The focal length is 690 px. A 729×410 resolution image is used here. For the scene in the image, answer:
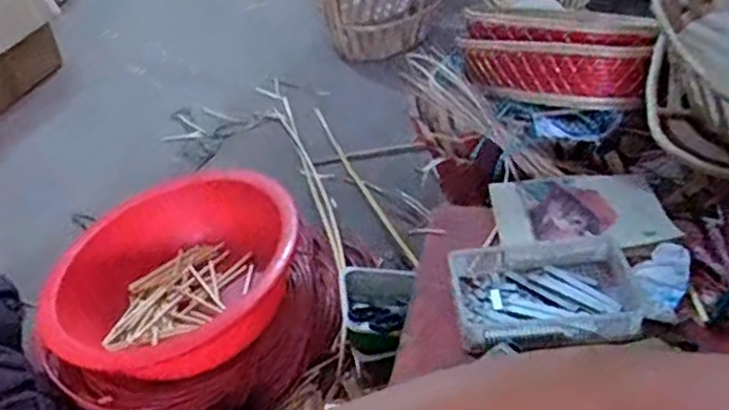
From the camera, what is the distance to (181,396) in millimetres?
1089

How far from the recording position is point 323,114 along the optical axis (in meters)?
1.939

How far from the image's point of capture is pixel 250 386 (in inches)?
43.29

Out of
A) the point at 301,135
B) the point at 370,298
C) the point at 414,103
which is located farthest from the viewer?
the point at 301,135

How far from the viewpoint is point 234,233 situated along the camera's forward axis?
1296 mm

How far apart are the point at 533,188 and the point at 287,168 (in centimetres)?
79.5

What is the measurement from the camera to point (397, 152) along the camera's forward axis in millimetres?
1701

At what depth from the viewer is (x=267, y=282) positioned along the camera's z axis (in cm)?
111.9

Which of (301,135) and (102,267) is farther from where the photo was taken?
(301,135)

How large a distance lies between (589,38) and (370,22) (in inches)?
45.64

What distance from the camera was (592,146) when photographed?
1.272 meters

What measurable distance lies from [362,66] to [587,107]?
3.924 ft

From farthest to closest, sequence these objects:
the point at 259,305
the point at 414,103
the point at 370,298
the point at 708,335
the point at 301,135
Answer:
the point at 301,135 → the point at 414,103 → the point at 370,298 → the point at 259,305 → the point at 708,335

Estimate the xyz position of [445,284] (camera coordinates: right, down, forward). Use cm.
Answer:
(11.4, 11.1, 96.8)

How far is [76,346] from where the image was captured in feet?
3.536

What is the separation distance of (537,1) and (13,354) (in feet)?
6.227

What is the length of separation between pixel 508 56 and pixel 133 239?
777 mm

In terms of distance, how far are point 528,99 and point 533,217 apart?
26.8 cm

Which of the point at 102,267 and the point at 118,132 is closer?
the point at 102,267

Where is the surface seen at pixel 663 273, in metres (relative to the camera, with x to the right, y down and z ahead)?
(0.437, 0.101, 1.007)

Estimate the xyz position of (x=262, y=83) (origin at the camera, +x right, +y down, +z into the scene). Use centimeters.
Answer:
(-32.8, -38.9, 220.7)

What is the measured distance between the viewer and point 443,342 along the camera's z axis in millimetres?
965
